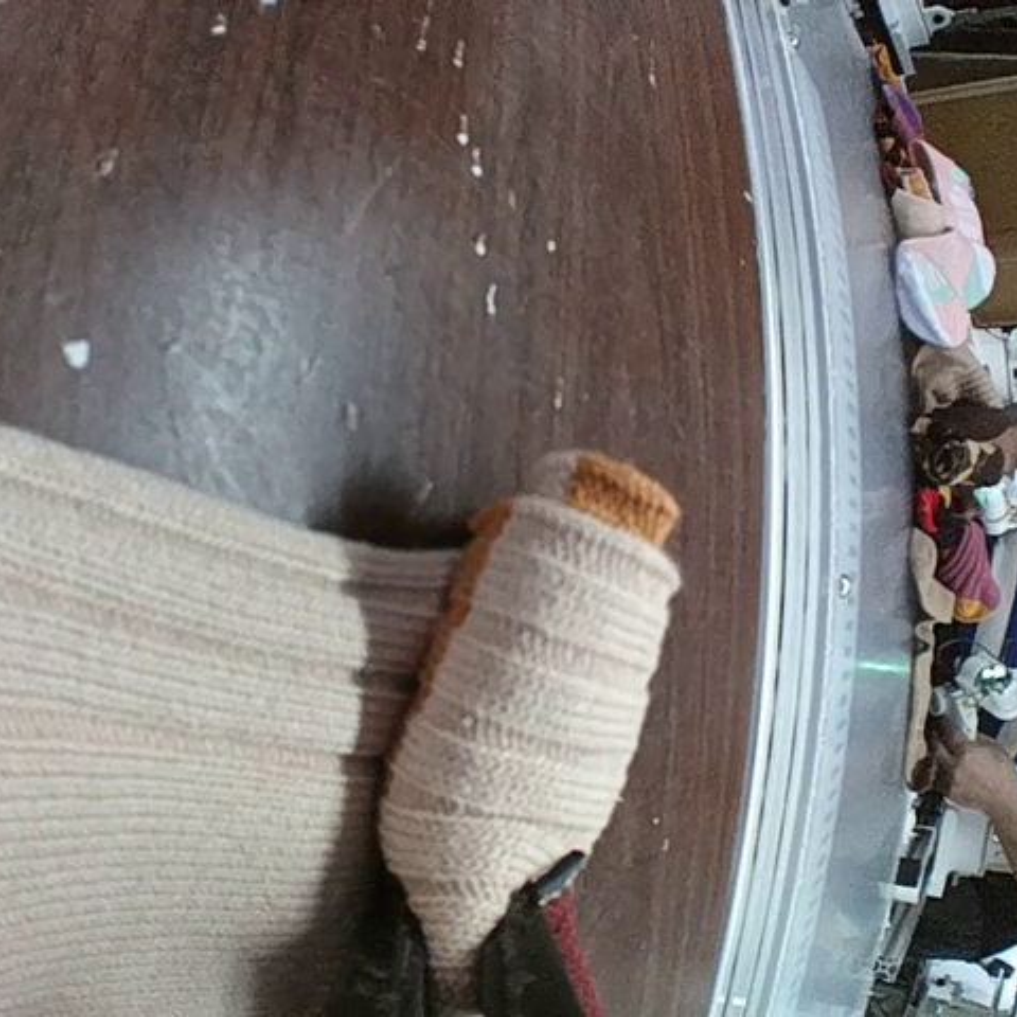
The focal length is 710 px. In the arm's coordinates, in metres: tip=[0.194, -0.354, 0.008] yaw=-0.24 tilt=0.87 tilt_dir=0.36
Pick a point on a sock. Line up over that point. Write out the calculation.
Sock: at (507, 763)
Going straight down, the gripper lands at: (405, 877)
Error right in the picture ~ -0.006 m (measured in the arm's xy plane; from this camera angle, the point appears right of the landing spot)
Error up in the picture ~ 0.026 m
Picture right, in the arm's axes = (cos(yaw), sin(yaw)) = (cos(-0.24), sin(-0.24)) = (0.971, -0.238)
Picture up, in the arm's axes = (-sin(yaw), cos(yaw)) = (0.238, 0.971)
Move = error right * picture right + error up * picture up = -0.006 * (0.971, -0.238) + 0.026 * (0.238, 0.971) = (0.000, 0.027) m
New position = tip + move = (0.194, -0.354) + (0.000, 0.027) = (0.194, -0.327) m
Distance to move = sqrt(0.000**2 + 0.027**2) = 0.027 m
Lined up to begin with (within 0.02 m)? 0.027 >= 0.02, so no
